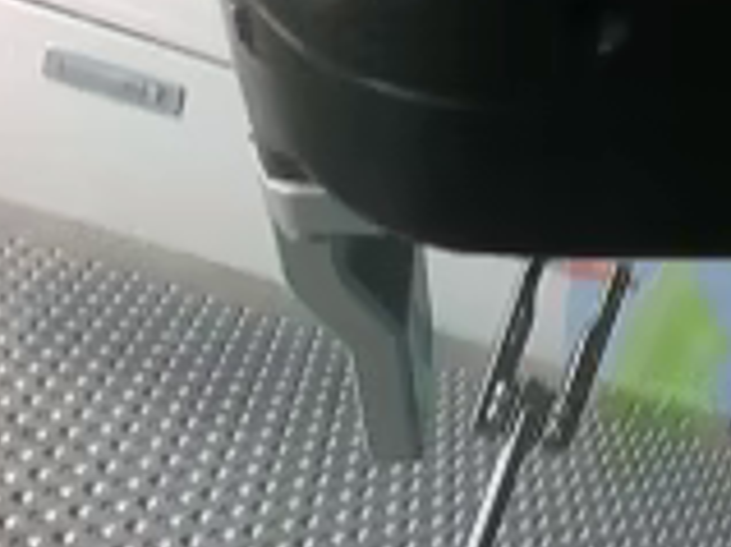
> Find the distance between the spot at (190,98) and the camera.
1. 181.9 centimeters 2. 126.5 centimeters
2
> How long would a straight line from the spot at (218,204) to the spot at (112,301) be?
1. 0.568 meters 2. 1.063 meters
1
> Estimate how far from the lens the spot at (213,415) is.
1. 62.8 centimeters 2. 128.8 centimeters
1
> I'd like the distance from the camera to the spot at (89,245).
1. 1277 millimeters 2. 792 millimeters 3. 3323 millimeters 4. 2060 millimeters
2
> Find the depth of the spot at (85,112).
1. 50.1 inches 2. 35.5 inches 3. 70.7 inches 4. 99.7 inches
1
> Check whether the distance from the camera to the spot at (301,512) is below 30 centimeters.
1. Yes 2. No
2
